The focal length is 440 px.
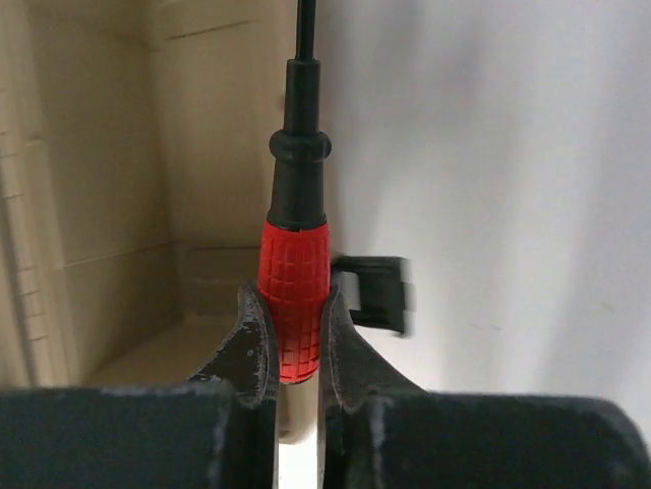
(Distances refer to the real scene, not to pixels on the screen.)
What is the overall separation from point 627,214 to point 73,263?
46.9cm

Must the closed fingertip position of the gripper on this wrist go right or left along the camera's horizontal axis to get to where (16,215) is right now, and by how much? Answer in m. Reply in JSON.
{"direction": "left", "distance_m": 0.241}

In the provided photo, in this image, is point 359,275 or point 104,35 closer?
point 359,275

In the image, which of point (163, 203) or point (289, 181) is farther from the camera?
point (163, 203)

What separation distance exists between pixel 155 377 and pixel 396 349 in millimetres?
231

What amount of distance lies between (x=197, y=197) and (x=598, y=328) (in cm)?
40.2

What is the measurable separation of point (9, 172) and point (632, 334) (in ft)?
1.739

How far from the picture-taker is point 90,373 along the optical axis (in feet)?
1.272

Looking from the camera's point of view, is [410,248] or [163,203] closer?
[410,248]

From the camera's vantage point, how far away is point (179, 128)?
461 millimetres

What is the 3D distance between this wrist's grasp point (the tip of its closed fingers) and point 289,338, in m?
0.051

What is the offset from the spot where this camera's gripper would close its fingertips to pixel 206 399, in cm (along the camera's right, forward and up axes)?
(-0.1, -11.5, 0.5)

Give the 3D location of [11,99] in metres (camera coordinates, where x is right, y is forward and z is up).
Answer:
(-0.247, 0.331, 0.114)

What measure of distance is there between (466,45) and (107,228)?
36.3 cm

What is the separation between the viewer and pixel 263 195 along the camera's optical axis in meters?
0.446

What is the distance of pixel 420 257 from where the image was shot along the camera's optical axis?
0.420 meters

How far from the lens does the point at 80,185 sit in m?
0.381

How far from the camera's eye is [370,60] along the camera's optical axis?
402 mm

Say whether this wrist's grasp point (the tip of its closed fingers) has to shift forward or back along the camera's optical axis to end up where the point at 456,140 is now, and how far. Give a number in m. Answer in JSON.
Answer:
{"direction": "forward", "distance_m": 0.243}

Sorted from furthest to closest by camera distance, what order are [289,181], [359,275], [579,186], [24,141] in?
[579,186] > [24,141] > [359,275] > [289,181]

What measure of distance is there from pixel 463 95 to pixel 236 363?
36.3 cm

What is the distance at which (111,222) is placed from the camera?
1.350 ft

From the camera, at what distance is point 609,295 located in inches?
14.89

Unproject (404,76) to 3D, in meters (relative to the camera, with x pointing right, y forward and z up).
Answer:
(0.070, 0.395, 0.150)

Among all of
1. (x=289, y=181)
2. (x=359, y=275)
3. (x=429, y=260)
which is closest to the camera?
(x=289, y=181)

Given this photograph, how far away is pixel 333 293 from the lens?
0.129m

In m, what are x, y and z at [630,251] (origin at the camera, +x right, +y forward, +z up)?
(0.250, 0.368, -0.006)
